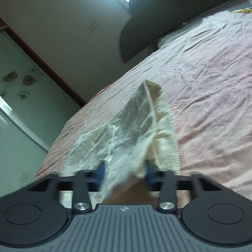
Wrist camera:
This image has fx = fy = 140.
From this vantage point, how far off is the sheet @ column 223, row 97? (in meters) 0.192 meters
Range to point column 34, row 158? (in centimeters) 97.3 centimeters
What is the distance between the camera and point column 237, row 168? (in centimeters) 11.2 centimeters
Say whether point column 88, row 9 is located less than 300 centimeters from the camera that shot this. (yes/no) yes
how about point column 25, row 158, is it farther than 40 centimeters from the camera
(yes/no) yes
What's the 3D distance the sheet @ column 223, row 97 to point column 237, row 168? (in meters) 0.128 meters
